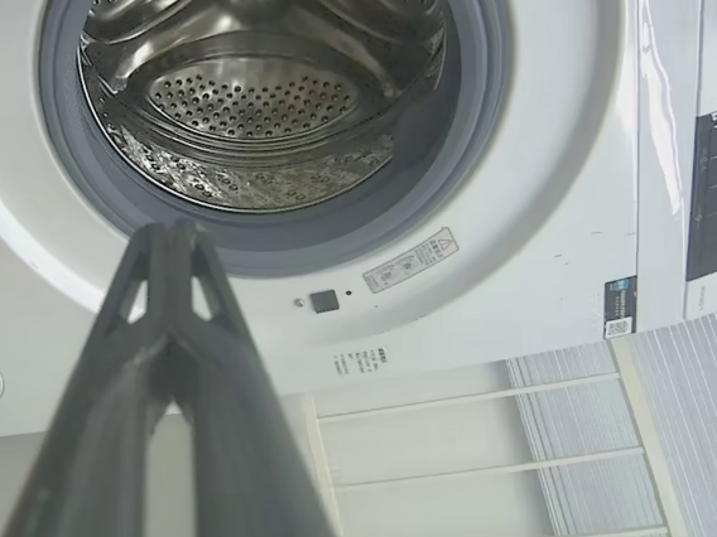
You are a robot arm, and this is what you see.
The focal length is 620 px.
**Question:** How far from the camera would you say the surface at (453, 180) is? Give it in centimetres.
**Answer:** 52.5 cm.

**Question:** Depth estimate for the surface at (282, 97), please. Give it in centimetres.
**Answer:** 81.4 cm.

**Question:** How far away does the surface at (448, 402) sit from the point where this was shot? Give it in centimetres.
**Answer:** 183.6 cm.

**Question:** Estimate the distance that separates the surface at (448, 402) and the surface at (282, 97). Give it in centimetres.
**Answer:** 121.9 cm.

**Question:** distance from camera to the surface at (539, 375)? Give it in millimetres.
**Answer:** 1798 mm.

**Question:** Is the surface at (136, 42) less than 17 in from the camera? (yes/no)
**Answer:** No.

